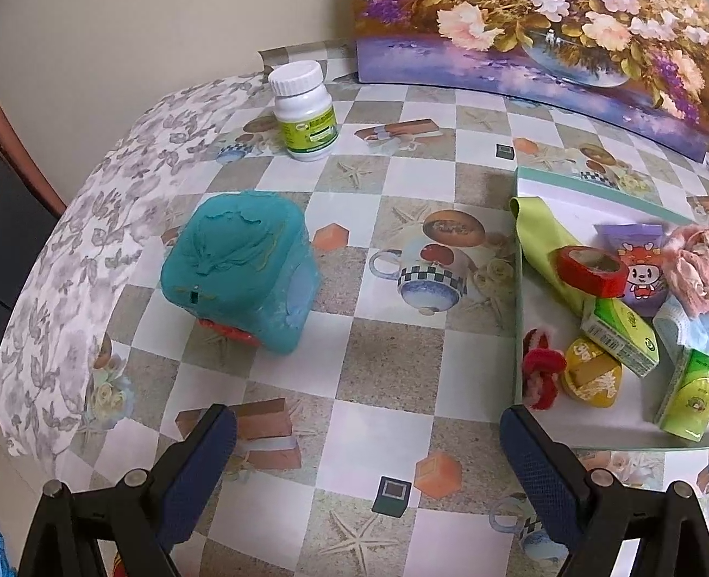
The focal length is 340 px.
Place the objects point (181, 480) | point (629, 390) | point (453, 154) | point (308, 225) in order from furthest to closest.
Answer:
point (453, 154) → point (308, 225) → point (629, 390) → point (181, 480)

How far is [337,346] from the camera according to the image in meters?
0.234

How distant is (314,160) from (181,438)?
296mm

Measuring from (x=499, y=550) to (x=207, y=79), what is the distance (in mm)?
837

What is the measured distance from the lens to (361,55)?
39.5cm

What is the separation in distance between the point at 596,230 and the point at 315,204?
10.59 inches

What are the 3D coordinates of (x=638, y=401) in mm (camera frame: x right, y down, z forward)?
(215, 80, 172)

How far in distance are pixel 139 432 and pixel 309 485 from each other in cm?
15.4

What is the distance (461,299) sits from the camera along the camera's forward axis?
239mm

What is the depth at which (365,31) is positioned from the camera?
1.203 ft

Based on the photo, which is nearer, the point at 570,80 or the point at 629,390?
the point at 629,390

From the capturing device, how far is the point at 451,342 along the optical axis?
0.735 ft

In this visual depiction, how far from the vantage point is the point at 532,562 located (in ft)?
0.447

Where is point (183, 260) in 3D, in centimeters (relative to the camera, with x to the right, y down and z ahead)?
(-10.2, -1.8, 17.9)

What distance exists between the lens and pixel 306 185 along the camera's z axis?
1.059 ft

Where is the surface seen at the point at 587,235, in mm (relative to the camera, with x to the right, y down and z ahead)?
(211, -53, 249)

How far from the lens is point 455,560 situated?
0.485 feet

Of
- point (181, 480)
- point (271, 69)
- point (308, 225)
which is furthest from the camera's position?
point (271, 69)

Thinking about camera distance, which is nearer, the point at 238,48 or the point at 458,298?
the point at 458,298

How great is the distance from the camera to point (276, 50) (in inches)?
17.46

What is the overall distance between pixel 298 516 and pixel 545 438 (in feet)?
0.554

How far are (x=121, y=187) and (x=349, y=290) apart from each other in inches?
16.30

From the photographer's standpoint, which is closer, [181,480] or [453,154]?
[181,480]
